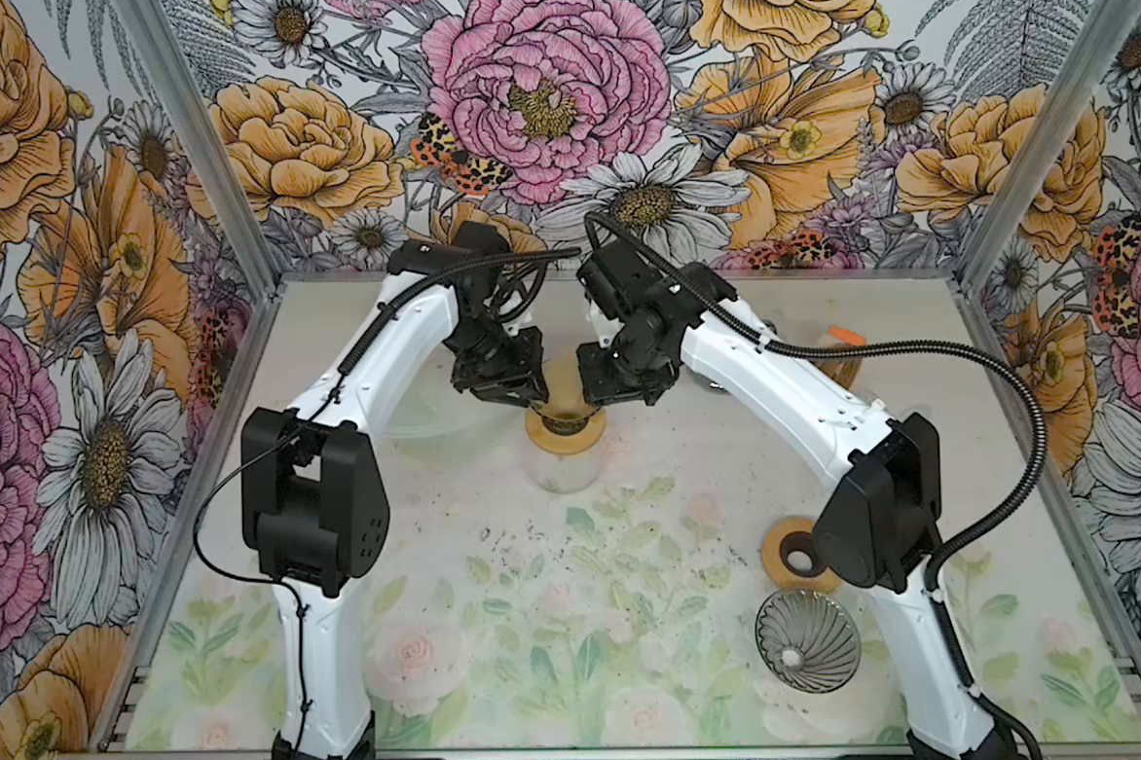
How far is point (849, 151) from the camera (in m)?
1.11
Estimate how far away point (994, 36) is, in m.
0.98
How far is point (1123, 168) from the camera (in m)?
0.94
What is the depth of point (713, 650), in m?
0.85
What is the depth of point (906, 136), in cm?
109.3
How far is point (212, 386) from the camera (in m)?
1.12
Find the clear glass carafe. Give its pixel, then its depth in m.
(562, 474), 1.005 m
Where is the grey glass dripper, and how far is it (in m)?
(807, 636), 0.829 m
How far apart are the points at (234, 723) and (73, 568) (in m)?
0.24
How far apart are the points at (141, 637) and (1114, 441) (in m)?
1.25
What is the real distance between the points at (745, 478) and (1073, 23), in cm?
73.2
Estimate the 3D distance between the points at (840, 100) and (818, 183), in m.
0.14
